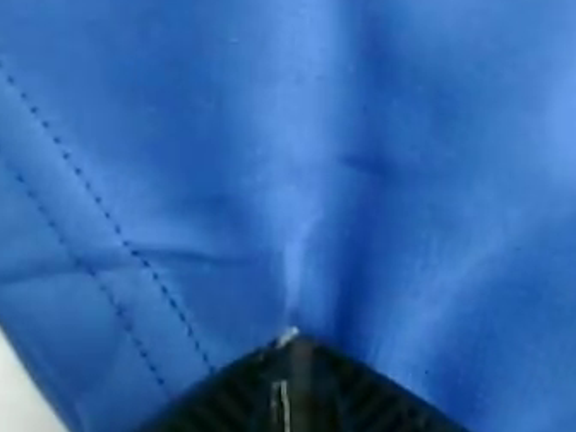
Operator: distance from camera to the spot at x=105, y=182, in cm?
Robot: around 12.0 centimeters
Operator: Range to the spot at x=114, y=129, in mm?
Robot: around 118 millimeters
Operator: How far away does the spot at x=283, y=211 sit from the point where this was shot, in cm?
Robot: around 12.2 centimeters
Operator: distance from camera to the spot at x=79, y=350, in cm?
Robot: around 12.4 centimeters
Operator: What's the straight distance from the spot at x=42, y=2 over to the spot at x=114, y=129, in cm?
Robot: around 2.0 centimeters
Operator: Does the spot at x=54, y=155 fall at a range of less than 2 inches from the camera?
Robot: no
